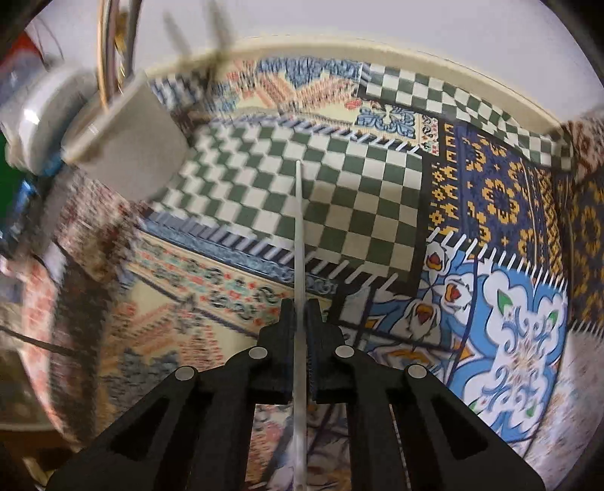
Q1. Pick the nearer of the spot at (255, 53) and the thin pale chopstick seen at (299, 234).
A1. the thin pale chopstick seen at (299, 234)

